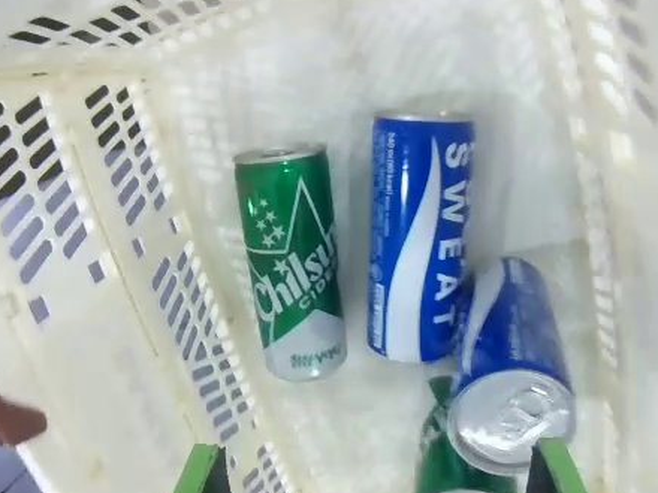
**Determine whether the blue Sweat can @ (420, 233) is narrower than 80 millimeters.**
Yes.

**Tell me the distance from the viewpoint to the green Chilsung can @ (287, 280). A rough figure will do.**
The picture puts the green Chilsung can @ (287, 280) at a depth of 288 millimeters.

